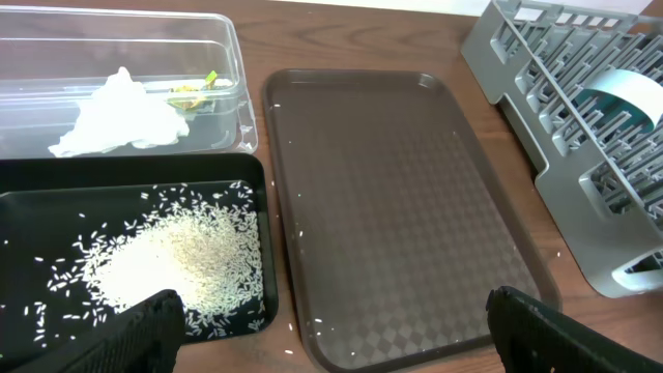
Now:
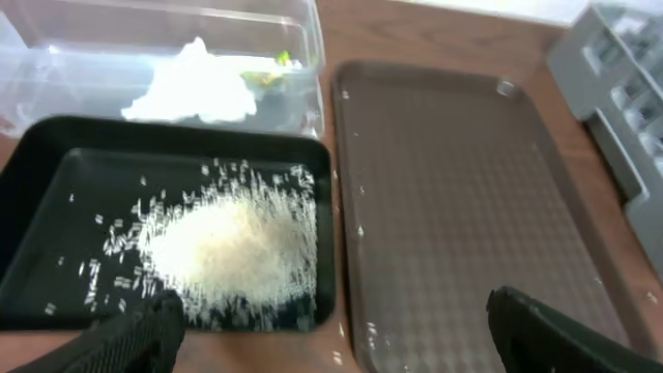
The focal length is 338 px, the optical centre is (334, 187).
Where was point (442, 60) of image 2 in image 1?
[367, 61]
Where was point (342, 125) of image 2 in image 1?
[276, 135]
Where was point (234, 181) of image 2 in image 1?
[175, 202]
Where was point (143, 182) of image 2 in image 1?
[82, 216]
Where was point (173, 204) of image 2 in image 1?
[116, 233]
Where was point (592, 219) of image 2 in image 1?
[507, 193]
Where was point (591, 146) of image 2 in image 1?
[505, 127]
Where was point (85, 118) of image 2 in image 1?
[9, 160]
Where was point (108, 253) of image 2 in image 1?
[53, 289]
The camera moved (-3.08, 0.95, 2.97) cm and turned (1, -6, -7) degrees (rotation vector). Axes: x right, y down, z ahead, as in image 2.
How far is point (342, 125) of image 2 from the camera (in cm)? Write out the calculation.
In image 1: (276, 135)
Lens distortion: small
Without the rotation = (276, 135) rotated by (-1, 6, 7) degrees = (318, 137)
Shift in x = 318 - 342 = -24 px
Pixels from centre = 318 - 334 = -16 px
Depth = (focal length · move right - pixels from centre · move ahead) / shift = (338 · (-3.08) - (-16) · 2.97) / (-24) = (-1041.04 - (-47.52)) / (-24) = -993.52 / (-24) = 41.4 cm
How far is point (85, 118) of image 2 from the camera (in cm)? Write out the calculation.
In image 1: (9, 160)
Lens distortion: small
Without the rotation = (9, 160) rotated by (-1, 6, 7) degrees = (76, 134)
Shift in y = 134 - 118 = 16 px
Pixels from centre = 134 - 187 = -53 px
Depth = (focal length · move down - pixels from centre · move ahead) / shift = (338 · 0.95 - (-53) · 2.97) / 16 = (321.1 - (-157.41)) / 16 = 478.51 / 16 = 29.9 cm
